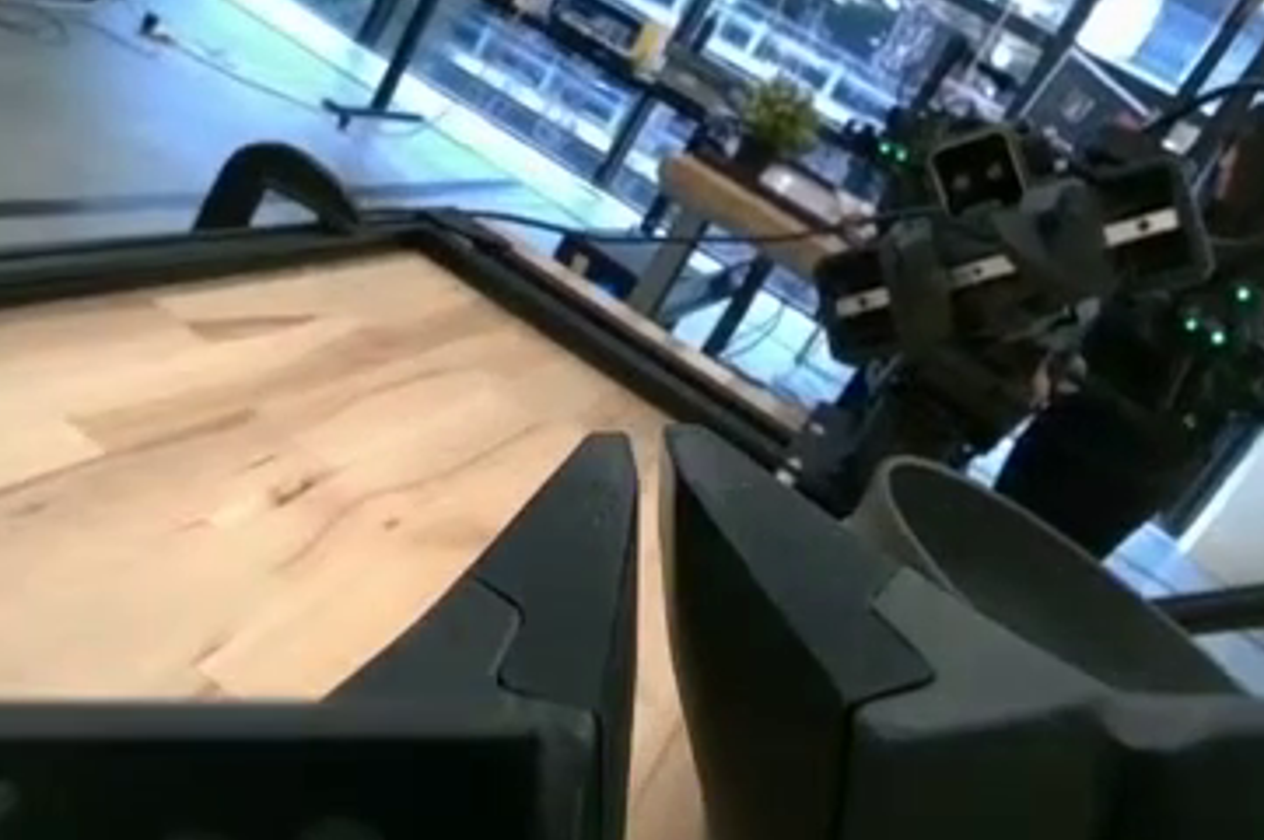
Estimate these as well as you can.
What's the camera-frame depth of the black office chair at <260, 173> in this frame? approx. 737 mm
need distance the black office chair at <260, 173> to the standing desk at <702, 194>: approx. 1373 mm
